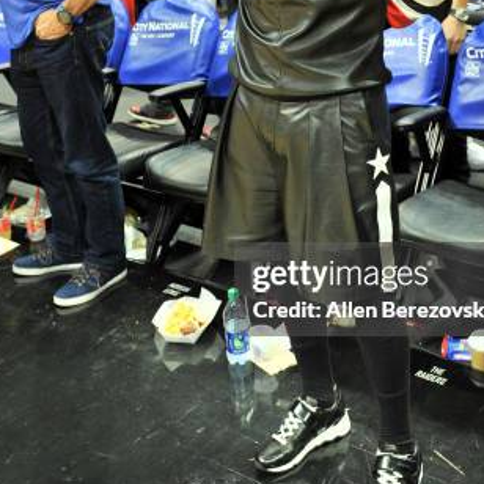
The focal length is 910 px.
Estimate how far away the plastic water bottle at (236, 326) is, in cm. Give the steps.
Opposite edges: (233, 286), (240, 365)
Actual size ≈ 22.8 cm
Apparent size = √((240 − 233)² + (365 − 286)²) = 79 px
Distance from the camera = focal length × actual size / apparent size = 910 × 22.8 / 79 = 262.6 cm
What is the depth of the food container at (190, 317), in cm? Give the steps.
Opposite edges: (207, 289), (165, 342)
Actual size ≈ 20.8 cm
Apparent size = √((207 − 165)² + (342 − 289)²) = 68 px
Distance from the camera = focal length × actual size / apparent size = 910 × 20.8 / 68 = 278.4 cm
